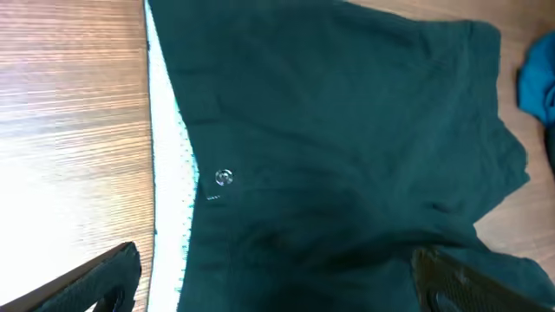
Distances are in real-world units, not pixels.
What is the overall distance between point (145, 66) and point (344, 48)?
0.216 metres

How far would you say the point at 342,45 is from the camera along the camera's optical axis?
1.072ft

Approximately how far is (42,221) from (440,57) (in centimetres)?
48.1

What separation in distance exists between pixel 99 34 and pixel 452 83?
1.392 ft

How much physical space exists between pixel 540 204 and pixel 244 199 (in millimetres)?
515

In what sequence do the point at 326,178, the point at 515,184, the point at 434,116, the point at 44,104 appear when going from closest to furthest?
the point at 44,104, the point at 326,178, the point at 434,116, the point at 515,184

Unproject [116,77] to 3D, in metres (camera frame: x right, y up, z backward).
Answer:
(-0.139, 0.068, -0.240)

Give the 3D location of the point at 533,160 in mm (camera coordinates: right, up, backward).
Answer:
(436, -7, -475)

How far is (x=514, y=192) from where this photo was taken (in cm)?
44.3

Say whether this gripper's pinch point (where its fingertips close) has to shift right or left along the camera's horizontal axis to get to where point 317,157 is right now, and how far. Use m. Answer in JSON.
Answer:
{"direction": "right", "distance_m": 0.042}

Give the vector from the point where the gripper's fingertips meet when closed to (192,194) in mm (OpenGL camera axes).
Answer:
(-75, 0, -152)

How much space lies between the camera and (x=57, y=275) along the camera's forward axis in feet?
0.683

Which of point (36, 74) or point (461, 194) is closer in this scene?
point (36, 74)

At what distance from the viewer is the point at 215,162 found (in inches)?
10.04

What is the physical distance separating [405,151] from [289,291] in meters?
0.210

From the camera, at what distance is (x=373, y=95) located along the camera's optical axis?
13.32 inches

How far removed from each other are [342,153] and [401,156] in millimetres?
86

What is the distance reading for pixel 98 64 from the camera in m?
0.236

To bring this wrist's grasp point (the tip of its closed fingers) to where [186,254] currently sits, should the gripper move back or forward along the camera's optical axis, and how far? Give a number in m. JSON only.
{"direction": "forward", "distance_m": 0.146}

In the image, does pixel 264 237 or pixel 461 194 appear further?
pixel 461 194

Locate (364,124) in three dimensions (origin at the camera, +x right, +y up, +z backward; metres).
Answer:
(0.099, 0.037, -0.323)

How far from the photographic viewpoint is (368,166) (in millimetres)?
311

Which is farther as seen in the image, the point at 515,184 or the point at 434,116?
the point at 515,184

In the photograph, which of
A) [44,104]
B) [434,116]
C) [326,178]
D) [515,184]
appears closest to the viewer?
[44,104]

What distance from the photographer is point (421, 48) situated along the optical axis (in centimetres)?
37.8

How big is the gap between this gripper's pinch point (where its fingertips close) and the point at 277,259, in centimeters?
18.6

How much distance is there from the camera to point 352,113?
0.319 m
